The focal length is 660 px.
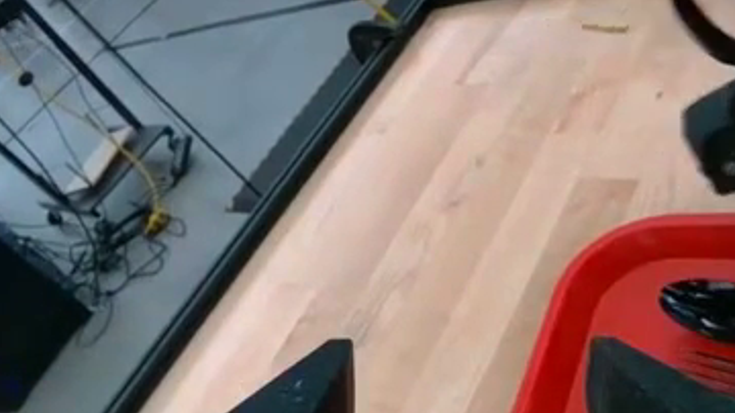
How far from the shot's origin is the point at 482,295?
46.9 cm

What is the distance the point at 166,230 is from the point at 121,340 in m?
0.559

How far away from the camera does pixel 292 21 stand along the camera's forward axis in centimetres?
369.0

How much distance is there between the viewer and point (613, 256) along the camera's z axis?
16.36 inches

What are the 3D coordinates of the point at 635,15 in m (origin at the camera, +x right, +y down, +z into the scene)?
(0.251, -0.177, 0.616)

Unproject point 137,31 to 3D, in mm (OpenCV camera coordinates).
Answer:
(-1627, -1232, 4926)

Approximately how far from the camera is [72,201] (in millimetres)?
2969

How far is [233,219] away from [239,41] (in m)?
1.668

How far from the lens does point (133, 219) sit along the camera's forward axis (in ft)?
9.403

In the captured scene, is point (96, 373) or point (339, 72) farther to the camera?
point (339, 72)

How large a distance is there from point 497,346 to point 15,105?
11.172 feet

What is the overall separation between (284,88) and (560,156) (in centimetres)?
267.5

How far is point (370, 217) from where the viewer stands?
60.5 centimetres

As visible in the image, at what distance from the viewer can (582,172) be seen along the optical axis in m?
0.505

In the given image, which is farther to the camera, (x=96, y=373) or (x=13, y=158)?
(x=13, y=158)

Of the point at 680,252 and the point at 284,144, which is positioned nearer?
the point at 680,252

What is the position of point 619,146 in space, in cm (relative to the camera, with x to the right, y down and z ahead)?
(19.6, -4.6, 50.6)

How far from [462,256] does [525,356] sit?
114 mm

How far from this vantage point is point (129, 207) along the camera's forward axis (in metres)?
2.976

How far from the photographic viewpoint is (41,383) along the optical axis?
2.400m

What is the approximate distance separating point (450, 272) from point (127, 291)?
2.285 m

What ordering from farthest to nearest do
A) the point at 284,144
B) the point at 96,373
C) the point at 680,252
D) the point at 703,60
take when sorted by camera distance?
the point at 284,144
the point at 96,373
the point at 703,60
the point at 680,252

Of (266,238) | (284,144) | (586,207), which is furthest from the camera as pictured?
(284,144)
